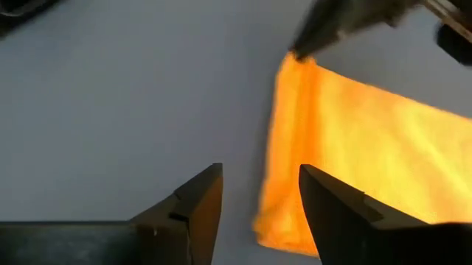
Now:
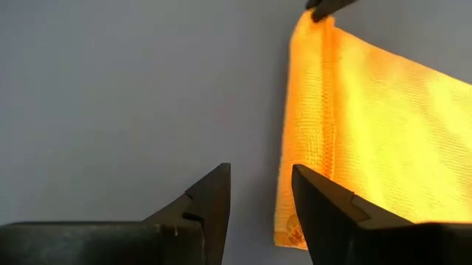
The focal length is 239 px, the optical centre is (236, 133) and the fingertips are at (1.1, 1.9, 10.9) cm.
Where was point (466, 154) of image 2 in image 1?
[431, 166]
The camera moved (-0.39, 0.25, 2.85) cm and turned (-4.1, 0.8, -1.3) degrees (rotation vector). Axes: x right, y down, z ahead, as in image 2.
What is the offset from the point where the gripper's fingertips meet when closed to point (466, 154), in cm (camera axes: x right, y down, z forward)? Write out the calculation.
Same point in image 1: (431, 166)
Lens distortion: small
With the camera's turn undone = (431, 166) rotated by (4.1, -0.8, 1.3) degrees = (423, 153)
Disparity in x = 423 - 466 = -43 px
Pixels from centre = 423 - 236 = 187 px
Depth = (focal length * move right - pixels from centre * move ahead) / disparity = (239 * (-0.39) - 187 * 2.85) / (-43) = (-93.21 - 532.95) / (-43) = -626.16 / (-43) = 14.6 cm
Right of the camera ≈ 14.2 cm
Down from the camera ≈ 1.3 cm
From the fingertips = (right, down, depth) - fingertips = (14.2, 1.3, 14.6) - (1.1, 1.9, 10.9) = (13.1, -0.6, 3.7) cm
Would the fingertips close on that exact spot? no
